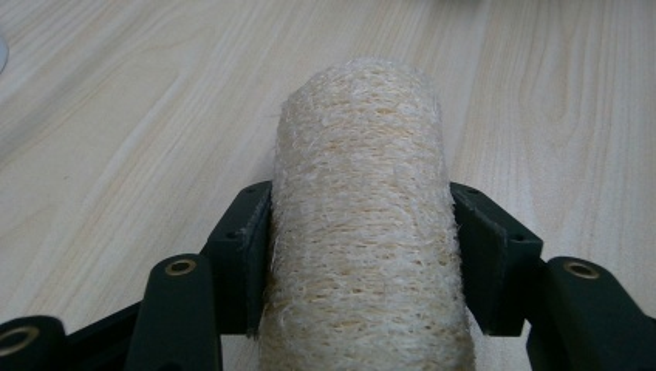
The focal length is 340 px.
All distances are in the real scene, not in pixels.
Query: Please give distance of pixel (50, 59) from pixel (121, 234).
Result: 101 mm
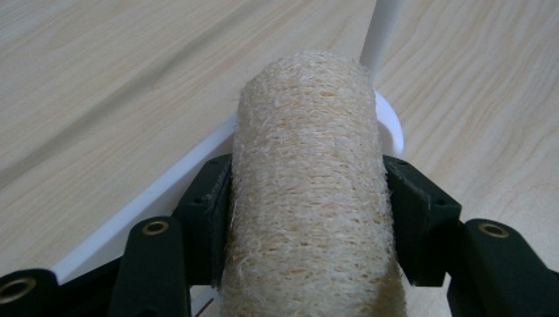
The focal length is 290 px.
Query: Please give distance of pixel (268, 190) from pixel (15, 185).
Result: 129 mm
